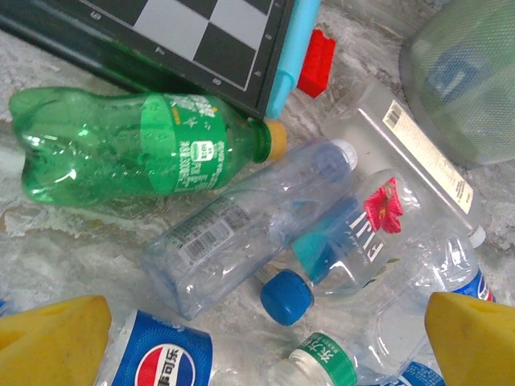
[request] After a horizontal mirror of the image, is the blue cap at x=286, y=297 found to the right or left of the green plastic bottle at x=97, y=149?
[reply] Left
[request] If the lens is focused on the yellow cap at x=276, y=128, should I tell the photographer to turn the focus nearer or farther to sharpen the green plastic bottle at x=97, y=149?
[reply] Nearer
[request] If a banner gradually covered the image from the top down, which of the green plastic bottle at x=97, y=149 or the blue cap at x=286, y=297 would be hidden first?
[reply] The green plastic bottle
[request] To stack the green plastic bottle at x=97, y=149 on top of the yellow cap at x=276, y=128, which way across the picture must the green plastic bottle at x=97, y=149 be moved, left or right?
[reply] Right
